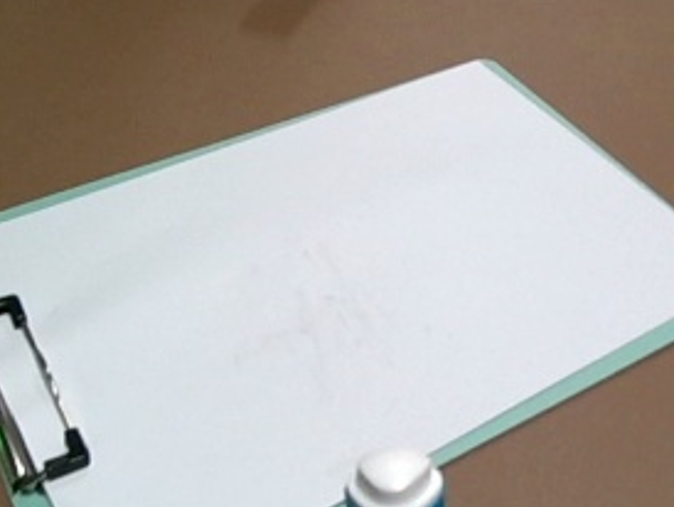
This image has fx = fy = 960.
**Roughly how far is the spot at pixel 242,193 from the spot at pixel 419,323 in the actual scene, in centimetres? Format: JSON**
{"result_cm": 11.8}

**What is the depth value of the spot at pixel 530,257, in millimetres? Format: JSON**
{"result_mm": 425}

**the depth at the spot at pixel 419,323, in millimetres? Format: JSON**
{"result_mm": 398}

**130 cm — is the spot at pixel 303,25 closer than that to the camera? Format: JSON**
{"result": true}

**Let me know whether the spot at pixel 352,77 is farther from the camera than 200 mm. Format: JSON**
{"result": true}

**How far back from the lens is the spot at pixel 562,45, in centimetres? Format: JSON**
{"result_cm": 56.0}

